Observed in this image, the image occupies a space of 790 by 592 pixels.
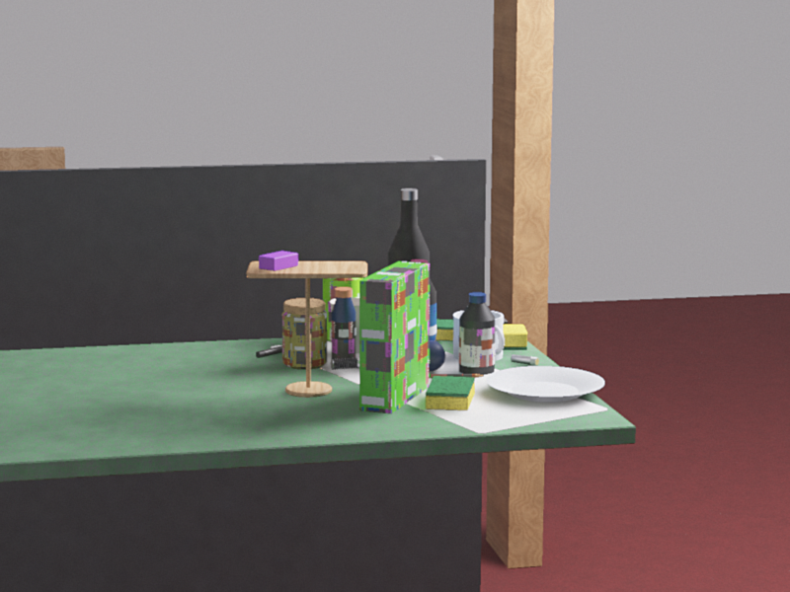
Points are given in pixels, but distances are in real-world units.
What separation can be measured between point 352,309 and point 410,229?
18.8cm

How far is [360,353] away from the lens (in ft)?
8.88

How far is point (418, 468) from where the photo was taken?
3600 millimetres

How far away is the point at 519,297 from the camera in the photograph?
4354mm

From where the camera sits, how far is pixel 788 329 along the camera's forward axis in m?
7.33

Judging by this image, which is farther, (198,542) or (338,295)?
(198,542)

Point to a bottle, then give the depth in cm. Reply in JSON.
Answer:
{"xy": [344, 325], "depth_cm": 298.2}

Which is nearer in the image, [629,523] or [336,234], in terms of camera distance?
[336,234]

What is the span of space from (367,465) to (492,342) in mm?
717

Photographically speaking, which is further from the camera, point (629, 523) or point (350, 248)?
point (629, 523)

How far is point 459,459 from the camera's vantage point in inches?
142.37

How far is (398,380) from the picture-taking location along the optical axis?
272.5 cm

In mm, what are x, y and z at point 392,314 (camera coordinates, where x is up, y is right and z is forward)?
(-29, -4, 2677)

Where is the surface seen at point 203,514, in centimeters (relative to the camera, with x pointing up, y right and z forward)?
(-45.3, -39.6, 352.2)

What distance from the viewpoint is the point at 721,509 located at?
498.2 cm

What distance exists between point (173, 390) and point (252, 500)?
29.11 inches

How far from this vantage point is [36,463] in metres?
2.46

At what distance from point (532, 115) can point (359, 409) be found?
67.45 inches
